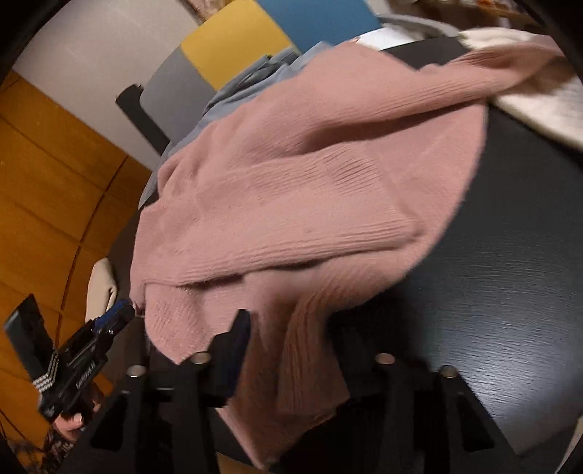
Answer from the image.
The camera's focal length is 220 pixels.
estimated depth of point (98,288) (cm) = 49
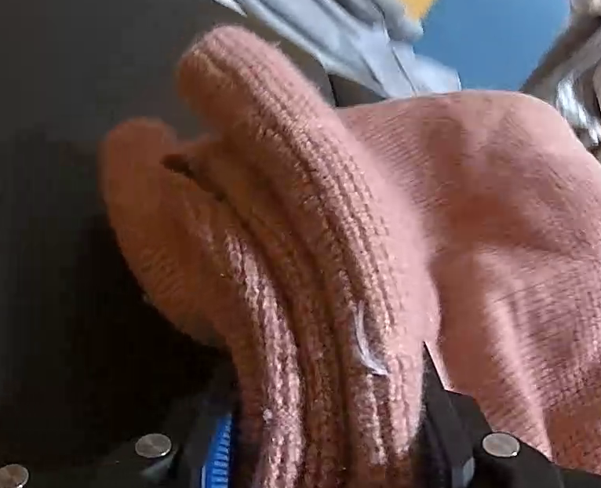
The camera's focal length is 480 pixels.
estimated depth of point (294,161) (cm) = 10
